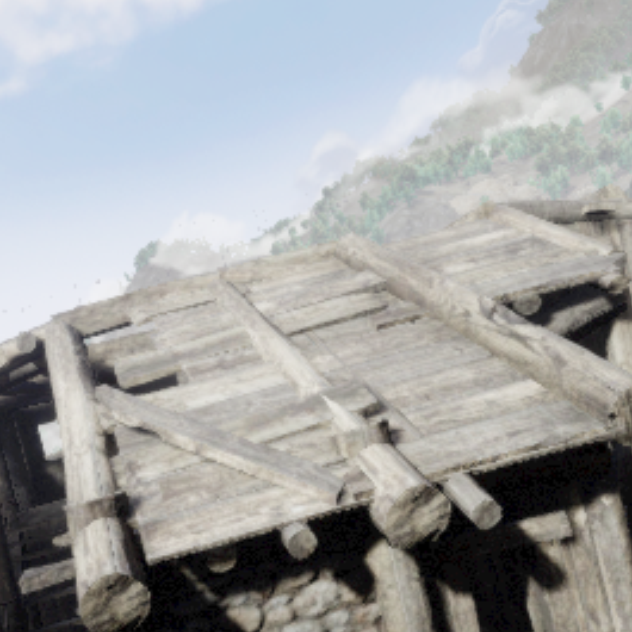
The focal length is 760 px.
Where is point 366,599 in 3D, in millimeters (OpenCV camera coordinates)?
(478, 2552, 6783)

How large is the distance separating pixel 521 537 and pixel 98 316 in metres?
6.78

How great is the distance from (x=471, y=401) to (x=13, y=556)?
10480 mm

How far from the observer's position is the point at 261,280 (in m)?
11.8

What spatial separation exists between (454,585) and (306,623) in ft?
4.80

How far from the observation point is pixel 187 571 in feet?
21.1

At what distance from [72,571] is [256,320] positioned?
474 centimetres

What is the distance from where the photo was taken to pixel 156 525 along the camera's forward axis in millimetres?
6251

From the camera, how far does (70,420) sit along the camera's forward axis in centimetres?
819

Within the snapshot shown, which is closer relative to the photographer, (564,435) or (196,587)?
(196,587)

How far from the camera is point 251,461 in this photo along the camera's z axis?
22.5 ft

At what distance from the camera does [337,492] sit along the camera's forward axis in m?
6.33

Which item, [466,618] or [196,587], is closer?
[196,587]

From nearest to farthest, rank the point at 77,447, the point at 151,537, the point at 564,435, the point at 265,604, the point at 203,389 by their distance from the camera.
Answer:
the point at 151,537
the point at 265,604
the point at 564,435
the point at 77,447
the point at 203,389

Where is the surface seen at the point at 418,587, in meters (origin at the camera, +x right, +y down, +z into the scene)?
(0.93, 2.41, 6.78)

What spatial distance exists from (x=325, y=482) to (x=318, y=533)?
473mm

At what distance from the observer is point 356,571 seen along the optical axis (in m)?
6.82

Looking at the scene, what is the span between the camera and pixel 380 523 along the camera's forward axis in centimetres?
625

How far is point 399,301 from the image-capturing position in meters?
10.5

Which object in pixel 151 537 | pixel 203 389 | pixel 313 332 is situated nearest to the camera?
pixel 151 537

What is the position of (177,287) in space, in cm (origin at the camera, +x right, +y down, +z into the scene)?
(-208, -44, 1161)

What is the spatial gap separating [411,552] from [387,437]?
3.43 ft

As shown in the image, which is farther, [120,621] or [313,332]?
[313,332]
